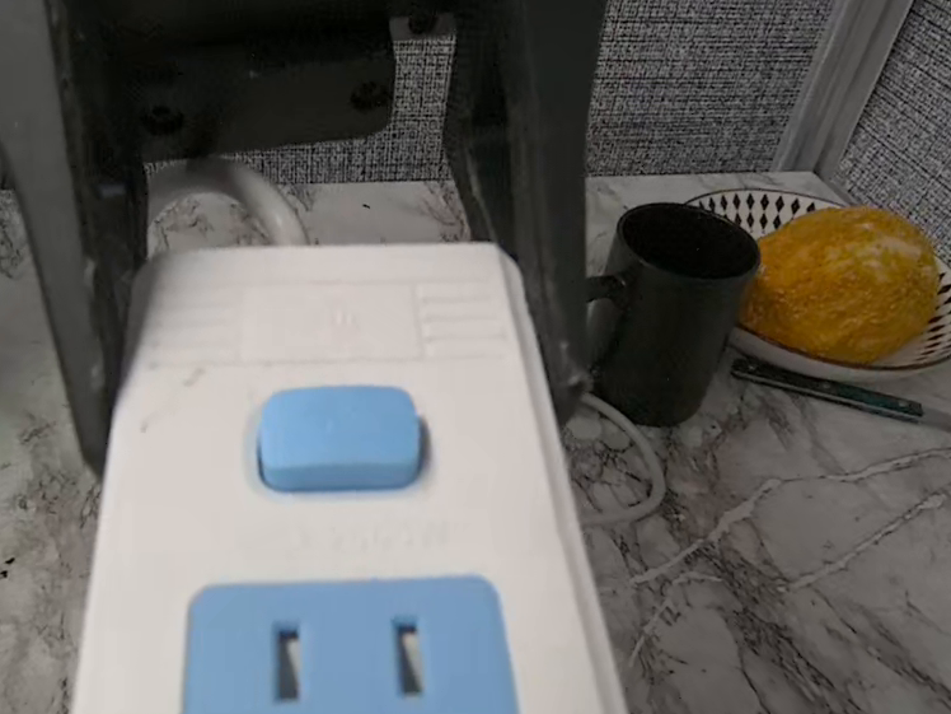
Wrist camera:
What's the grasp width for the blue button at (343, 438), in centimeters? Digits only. 1.5
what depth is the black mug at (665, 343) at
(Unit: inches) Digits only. 20.2
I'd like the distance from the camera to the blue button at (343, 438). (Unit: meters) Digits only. 0.112
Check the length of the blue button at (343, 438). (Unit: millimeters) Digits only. 21
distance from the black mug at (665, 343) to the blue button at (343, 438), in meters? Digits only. 0.444
